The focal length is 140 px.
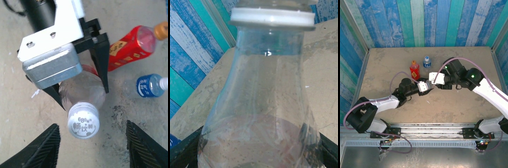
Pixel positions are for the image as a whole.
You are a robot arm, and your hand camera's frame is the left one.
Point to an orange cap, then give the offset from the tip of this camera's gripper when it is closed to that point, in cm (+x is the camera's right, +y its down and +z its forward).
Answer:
(163,30), offset (13.2, -12.5, 13.6)

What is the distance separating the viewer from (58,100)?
192mm

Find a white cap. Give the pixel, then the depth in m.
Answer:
(83, 121), 0.122 m

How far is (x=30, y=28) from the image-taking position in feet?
1.174

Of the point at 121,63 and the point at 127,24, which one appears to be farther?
the point at 127,24

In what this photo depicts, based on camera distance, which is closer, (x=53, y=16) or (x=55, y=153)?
(x=55, y=153)

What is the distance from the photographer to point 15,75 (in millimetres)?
331

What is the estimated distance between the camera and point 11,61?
1.089 ft

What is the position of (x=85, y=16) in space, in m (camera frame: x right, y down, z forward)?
(0.005, -0.211, 0.428)

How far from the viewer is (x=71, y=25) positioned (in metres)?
0.098

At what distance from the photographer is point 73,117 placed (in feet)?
0.398

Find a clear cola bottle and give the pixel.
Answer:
(82, 90)

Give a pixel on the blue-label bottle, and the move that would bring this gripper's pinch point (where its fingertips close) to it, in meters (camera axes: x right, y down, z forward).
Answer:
(150, 85), offset (0.161, -0.028, 0.243)

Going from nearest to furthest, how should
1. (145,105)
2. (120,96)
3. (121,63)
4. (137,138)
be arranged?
(137,138), (121,63), (120,96), (145,105)

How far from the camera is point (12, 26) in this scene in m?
0.342

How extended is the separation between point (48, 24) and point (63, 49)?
74 millimetres

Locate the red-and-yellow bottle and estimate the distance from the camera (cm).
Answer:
(127, 49), 29.3 cm

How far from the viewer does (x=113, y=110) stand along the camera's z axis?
425 millimetres

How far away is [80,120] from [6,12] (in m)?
0.353

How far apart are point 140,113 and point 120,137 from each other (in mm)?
112

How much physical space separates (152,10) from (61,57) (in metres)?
0.627

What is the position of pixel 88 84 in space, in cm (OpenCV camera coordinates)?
(0.7, 0.1, 18.6)
